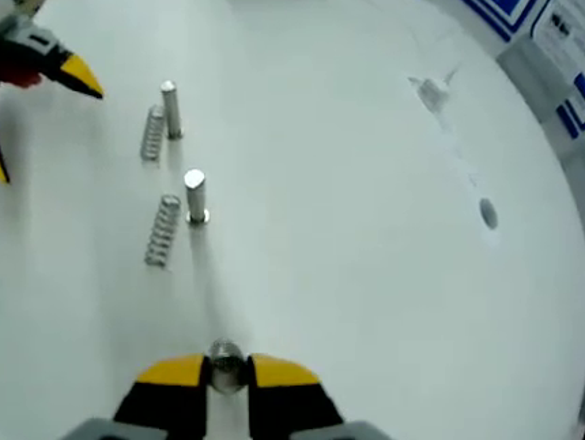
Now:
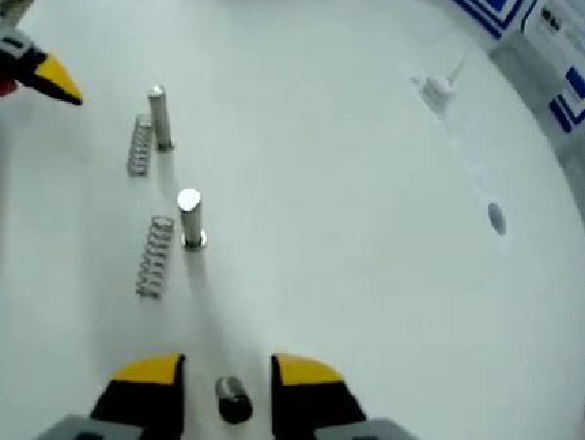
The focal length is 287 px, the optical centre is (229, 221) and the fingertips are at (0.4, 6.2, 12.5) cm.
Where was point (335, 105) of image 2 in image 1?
[333, 102]
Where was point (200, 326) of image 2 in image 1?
[201, 295]
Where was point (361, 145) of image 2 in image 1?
[355, 139]
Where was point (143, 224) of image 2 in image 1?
[153, 202]
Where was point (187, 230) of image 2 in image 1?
[192, 208]
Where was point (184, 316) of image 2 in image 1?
[187, 285]
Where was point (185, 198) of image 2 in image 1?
[191, 177]
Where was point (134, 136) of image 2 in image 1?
[147, 126]
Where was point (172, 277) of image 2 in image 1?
[177, 249]
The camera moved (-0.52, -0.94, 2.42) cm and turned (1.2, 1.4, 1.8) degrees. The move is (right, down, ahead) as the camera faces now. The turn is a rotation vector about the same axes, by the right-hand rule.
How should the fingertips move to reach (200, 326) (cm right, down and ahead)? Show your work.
Match in image 1: (201, 295)
Lens distortion: too large to triangulate
Estimated depth ≈ 16.8 cm
Right of the camera ≈ -1.8 cm
Down from the camera ≈ 6.4 cm
From the fingertips = (right, down, depth) - fingertips = (-1.8, 6.4, 16.8) - (0.4, 6.2, 12.5) = (-2.2, 0.2, 4.3) cm
Between the fingers? no
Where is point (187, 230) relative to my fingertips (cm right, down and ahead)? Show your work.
Match in image 1: (192, 208)
Lens distortion: small
Corrected for the turn = (192, 208) rotated by (-1.2, -1.4, -1.8) degrees = (185, 215)
Shift in y = 215 - 230 = -15 px
Pixels from centre = 215 - 221 = -6 px
Depth = (focal length · move down - pixels from centre · move ahead) / shift = (287 · (-0.94) - (-6) · 2.42) / (-15) = (-269.78 - (-14.52)) / (-15) = -255.26 / (-15) = 17.0 cm
Right of the camera = (x - centre x) · depth / focal length = (187 - 229) · 17.0 / 287 = -2.5 cm
Down from the camera = (y - centre y) · depth / focal length = (230 - 221) · 17.0 / 287 = 0.5 cm
From the fingertips = (right, down, depth) - fingertips = (-2.5, 0.5, 17.0) - (0.4, 6.2, 12.5) = (-2.9, -5.7, 4.5) cm
Between the fingers? no
